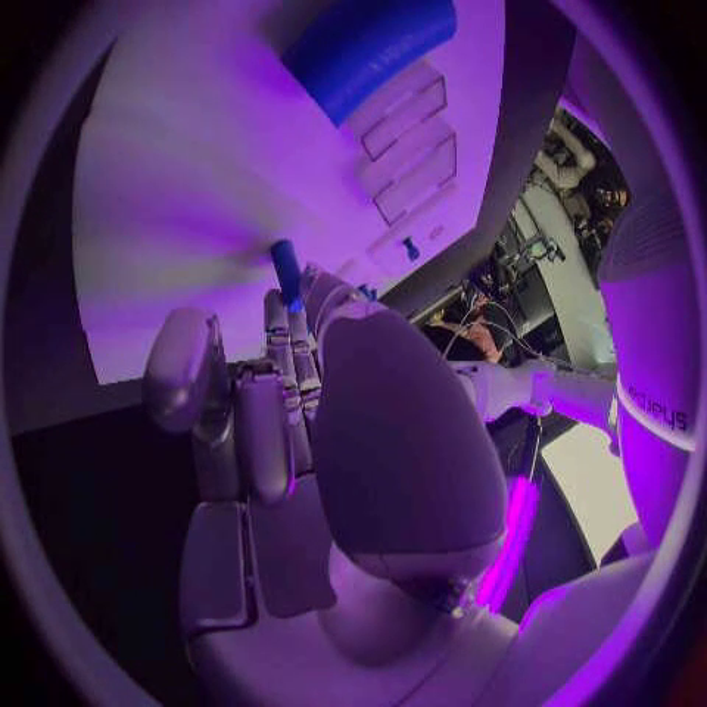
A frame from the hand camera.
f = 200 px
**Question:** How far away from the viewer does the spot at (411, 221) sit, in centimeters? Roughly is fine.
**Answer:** Roughly 18 cm.

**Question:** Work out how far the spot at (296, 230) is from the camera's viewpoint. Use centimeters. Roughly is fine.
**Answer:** Roughly 13 cm.

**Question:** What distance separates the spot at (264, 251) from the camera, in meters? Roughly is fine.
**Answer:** Roughly 0.13 m.

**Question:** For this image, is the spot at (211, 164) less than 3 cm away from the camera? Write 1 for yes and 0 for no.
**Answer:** 0

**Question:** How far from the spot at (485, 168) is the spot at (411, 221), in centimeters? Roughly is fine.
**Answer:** Roughly 11 cm.

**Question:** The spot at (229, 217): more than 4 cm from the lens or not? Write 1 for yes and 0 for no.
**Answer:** 1

